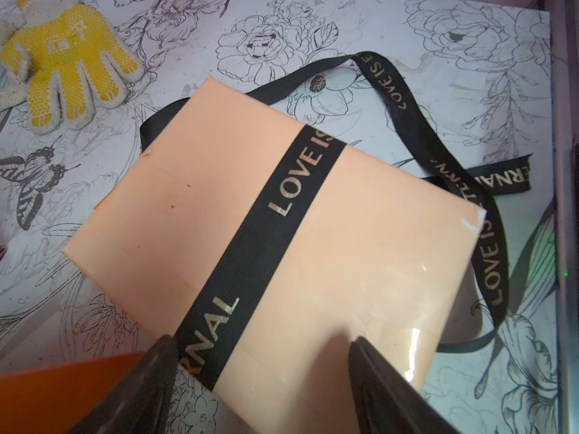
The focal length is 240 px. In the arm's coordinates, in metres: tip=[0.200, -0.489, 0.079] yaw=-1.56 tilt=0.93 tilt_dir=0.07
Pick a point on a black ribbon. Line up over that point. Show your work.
Black ribbon: pixel (277, 233)
Spot straight below the gripper: (264, 349)
Gap right in the image: about 0.006 m
Gap up in the image: about 0.045 m
Image right, in the arm's axes = (cos(yaw), sin(yaw)) = (cos(-1.56), sin(-1.56)) = (0.011, -1.000)
Image up, in the arm's axes = (-sin(yaw), cos(yaw)) = (1.000, 0.011)
Move = gap right * image right + gap up * image up = 0.006 * (0.011, -1.000) + 0.045 * (1.000, 0.011) = (0.045, -0.006) m
Target = tip + move = (0.200, -0.489) + (0.045, -0.006) = (0.245, -0.495) m
Length of the move = sqrt(0.045^2 + (-0.006)^2) = 0.045 m
Lined up before moving (within 0.02 m)? 0.045 >= 0.02, so no
